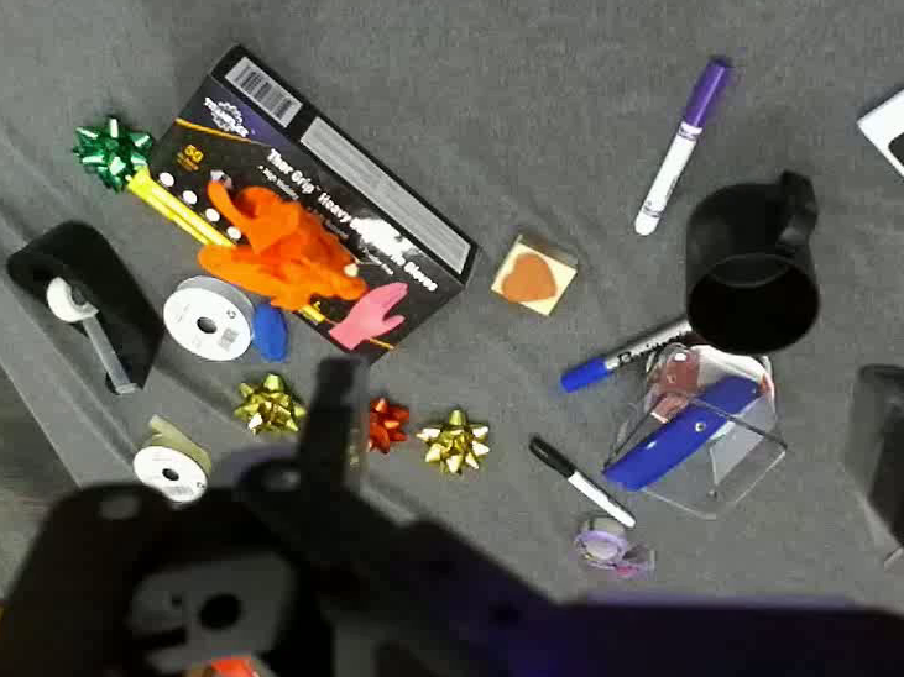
If this image were projected onto a thin screen and watched from in front of the screen, would the black cup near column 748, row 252 appear to the right or left of the orange glove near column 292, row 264? right
Pushing the black cup from its left side in the image, would it travel toward the middle or the edge of the photo? the edge
